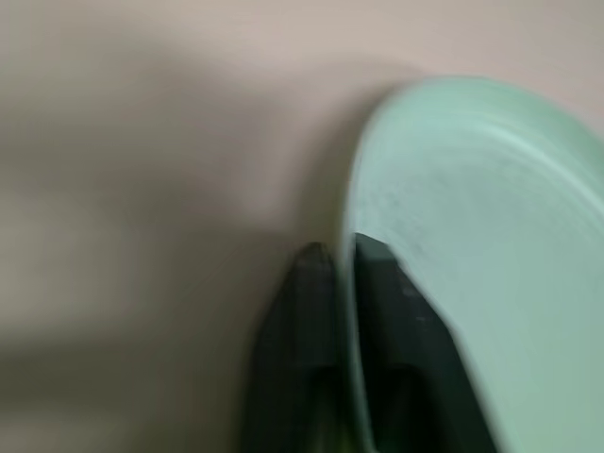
I'd like the distance from the camera to the spot at pixel <403, 396>. Report lengths in cm. No need to be exact. Return JSON.
Answer:
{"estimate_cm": 6}
I'd like the distance from the camera to the spot at pixel <239, 118>. Report lengths in cm. No need to be exact. Return JSON.
Answer:
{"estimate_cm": 11}
I'd like the distance from the camera to the spot at pixel <257, 221>. Report lengths in cm. No need to be exact. Return JSON.
Answer:
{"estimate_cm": 10}
I'd like the distance from the camera to the spot at pixel <422, 214>. Report lengths in cm. No need to be exact. Return JSON.
Answer:
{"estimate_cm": 12}
